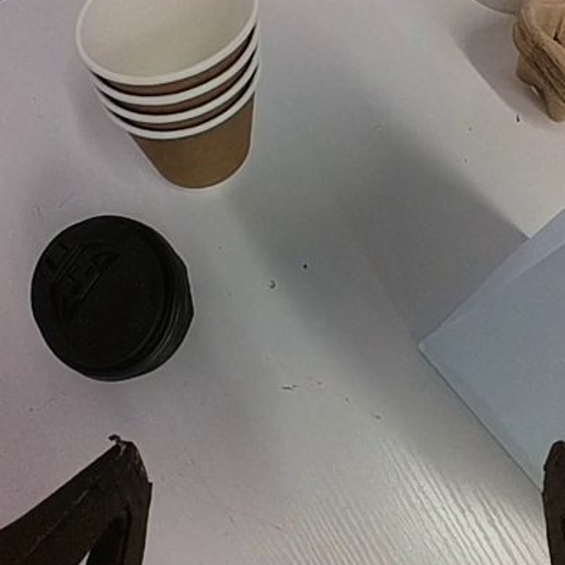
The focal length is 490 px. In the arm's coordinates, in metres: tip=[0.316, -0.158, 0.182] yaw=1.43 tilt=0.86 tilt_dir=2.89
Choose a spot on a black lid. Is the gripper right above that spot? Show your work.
Black lid: at (112, 311)
Spot straight below the gripper: (308, 443)
Gap right in the image ≈ -0.106 m
Gap up in the image ≈ 0.062 m
Image right, in the arm's axes = (cos(yaw), sin(yaw)) = (cos(1.43), sin(1.43)) = (0.140, 0.990)
Image up, in the arm's axes = (-sin(yaw), cos(yaw)) = (-0.990, 0.140)
Move = gap right × image right + gap up × image up = -0.106 × (0.140, 0.990) + 0.062 × (-0.990, 0.140) = (-0.076, -0.096) m
New position = tip + move = (0.316, -0.158) + (-0.076, -0.096) = (0.240, -0.254) m
Length of the move = √((-0.076)² + (-0.096)²) = 0.122 m
Lined up (within 0.02 m)? 0.122 ≥ 0.02, so no
